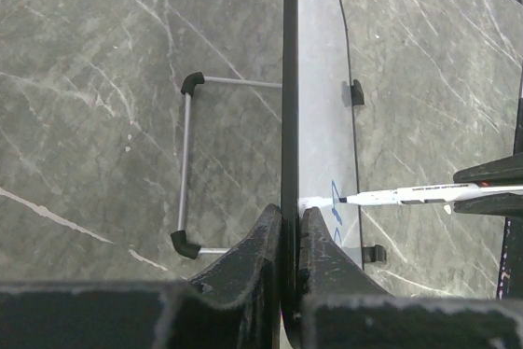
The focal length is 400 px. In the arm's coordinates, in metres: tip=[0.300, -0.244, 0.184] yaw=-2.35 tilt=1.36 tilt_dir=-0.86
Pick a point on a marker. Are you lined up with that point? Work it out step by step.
Marker: pixel (421, 191)
Going straight down, the gripper lands at: (220, 291)
Offset right in the image: about 0.087 m
Offset up in the image: about 0.039 m
Image right, in the arm's axes = (cos(yaw), sin(yaw)) = (cos(-2.35), sin(-2.35)) = (-0.703, -0.711)
Image up, in the arm's axes = (-sin(yaw), cos(yaw)) = (0.711, -0.703)
Move = offset right * image right + offset up * image up = 0.087 * (-0.703, -0.711) + 0.039 * (0.711, -0.703) = (-0.033, -0.089) m
Goal = tip + move = (0.300, -0.244) + (-0.033, -0.089) = (0.267, -0.333) m
Length of the move = sqrt((-0.033)^2 + (-0.089)^2) = 0.095 m
Lined up (within 0.02 m)? 0.095 >= 0.02, so no
